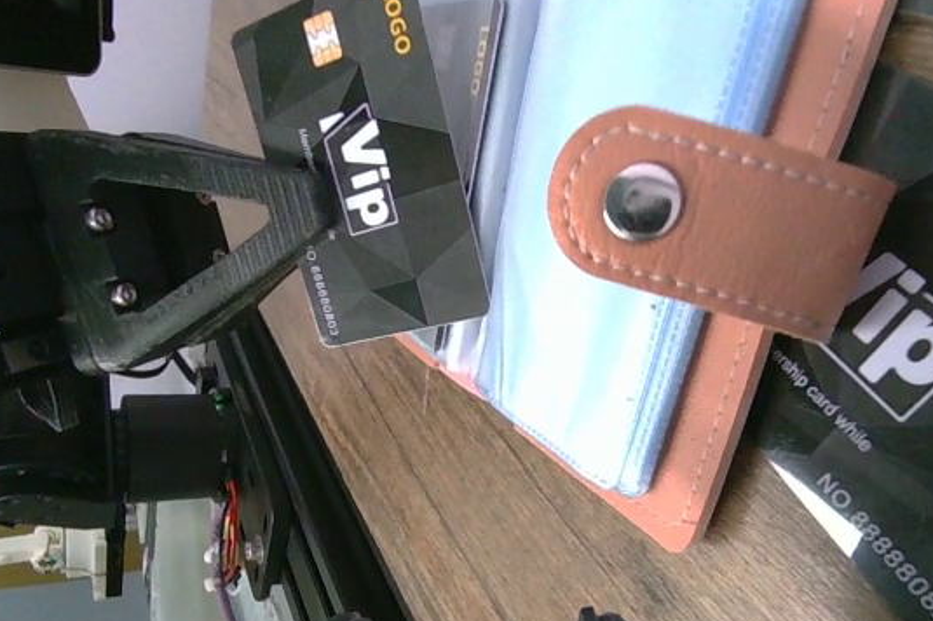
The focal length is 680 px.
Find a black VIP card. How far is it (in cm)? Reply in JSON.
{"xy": [892, 424], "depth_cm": 9.4}
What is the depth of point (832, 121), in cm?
9.7
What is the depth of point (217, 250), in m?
0.22
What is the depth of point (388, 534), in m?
0.24
